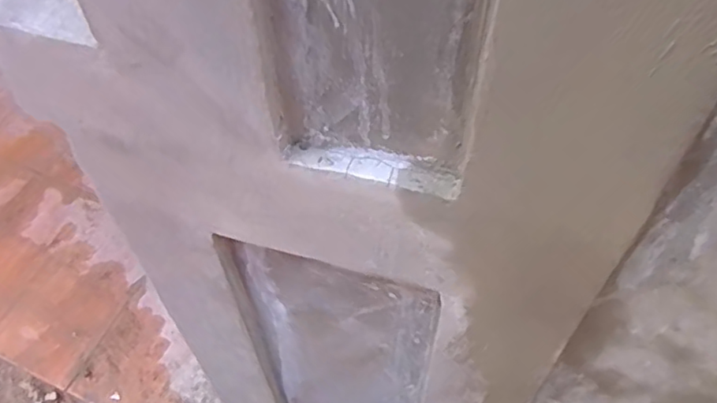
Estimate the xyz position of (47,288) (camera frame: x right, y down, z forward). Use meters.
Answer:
(-0.620, 0.173, 1.155)

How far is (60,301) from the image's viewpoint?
114.0 cm

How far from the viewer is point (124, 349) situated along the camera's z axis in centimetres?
105.7

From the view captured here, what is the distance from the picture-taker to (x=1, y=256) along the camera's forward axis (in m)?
1.193

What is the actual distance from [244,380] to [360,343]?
19.1 centimetres

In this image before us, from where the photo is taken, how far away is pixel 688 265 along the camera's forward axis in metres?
0.341

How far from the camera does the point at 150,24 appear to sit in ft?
0.969

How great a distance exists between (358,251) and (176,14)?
0.634ft

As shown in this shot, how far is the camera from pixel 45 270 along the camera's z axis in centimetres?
117.7

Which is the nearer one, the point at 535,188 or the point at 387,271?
the point at 535,188

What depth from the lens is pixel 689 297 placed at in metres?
0.362

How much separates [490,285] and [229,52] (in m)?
0.215

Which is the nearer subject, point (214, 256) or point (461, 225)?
point (461, 225)

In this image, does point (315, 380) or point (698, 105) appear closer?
point (698, 105)

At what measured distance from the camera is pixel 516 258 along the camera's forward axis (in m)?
0.350

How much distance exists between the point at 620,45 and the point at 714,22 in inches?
1.18

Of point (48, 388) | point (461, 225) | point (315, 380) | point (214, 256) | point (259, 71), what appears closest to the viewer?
point (259, 71)

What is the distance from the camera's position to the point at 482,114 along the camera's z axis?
280 mm

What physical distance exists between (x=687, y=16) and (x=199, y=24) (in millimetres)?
206

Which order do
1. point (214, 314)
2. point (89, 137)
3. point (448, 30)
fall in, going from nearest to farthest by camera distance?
point (448, 30)
point (89, 137)
point (214, 314)

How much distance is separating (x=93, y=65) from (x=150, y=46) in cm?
4.9

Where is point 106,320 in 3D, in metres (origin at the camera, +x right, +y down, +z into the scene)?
(-0.481, 0.227, 1.108)

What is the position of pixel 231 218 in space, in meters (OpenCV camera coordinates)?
(-0.091, 0.012, 0.420)
